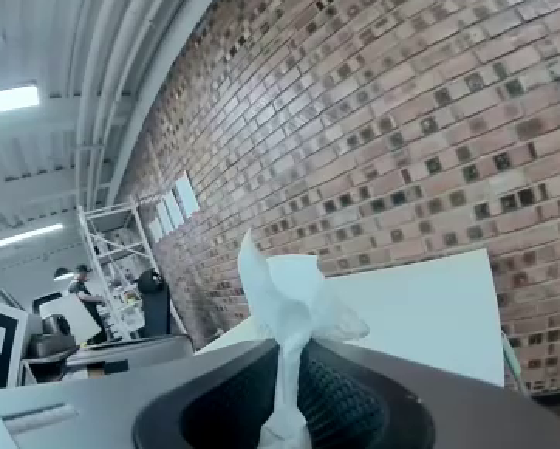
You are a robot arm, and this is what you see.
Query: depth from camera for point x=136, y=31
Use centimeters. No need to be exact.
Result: around 114 cm
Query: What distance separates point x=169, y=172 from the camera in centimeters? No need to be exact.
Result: around 172 cm
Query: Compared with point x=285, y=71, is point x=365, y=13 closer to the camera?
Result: yep
